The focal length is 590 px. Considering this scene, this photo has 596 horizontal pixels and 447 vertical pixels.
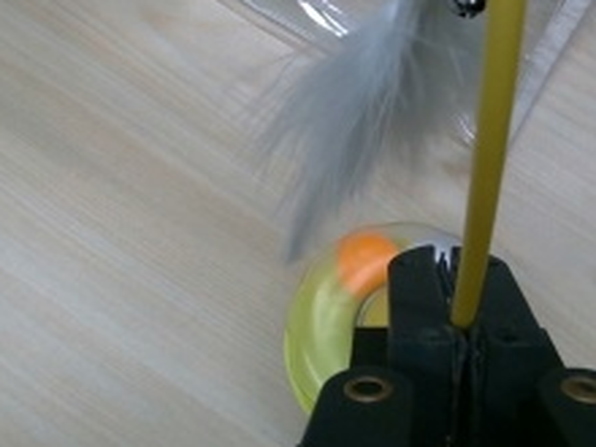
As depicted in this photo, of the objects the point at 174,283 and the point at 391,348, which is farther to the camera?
the point at 174,283

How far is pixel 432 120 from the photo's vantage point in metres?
0.277

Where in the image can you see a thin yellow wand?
[491, 109]

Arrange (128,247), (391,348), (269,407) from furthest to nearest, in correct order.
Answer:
(128,247) > (269,407) > (391,348)

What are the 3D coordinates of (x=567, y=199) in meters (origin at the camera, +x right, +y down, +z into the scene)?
(0.127, -0.012, 0.262)

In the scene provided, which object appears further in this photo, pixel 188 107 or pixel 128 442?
pixel 188 107

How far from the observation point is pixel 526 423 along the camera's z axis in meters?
0.074

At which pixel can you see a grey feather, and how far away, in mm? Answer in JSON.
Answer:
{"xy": [361, 98], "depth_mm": 283}

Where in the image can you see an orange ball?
(364, 261)

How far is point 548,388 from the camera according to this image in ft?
0.225

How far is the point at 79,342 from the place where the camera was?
28.0 cm

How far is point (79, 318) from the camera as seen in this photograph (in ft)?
0.926

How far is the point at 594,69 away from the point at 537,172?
0.060m

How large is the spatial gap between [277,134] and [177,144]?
1.85 inches

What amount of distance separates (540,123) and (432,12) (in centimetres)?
7.4

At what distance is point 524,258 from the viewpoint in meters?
0.260

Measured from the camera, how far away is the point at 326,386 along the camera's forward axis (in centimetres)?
7.5

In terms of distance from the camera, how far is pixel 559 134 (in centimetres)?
26.8

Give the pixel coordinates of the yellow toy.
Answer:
(321, 334)

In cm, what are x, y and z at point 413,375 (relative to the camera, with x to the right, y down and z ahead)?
(1.7, 2.2, 8.2)
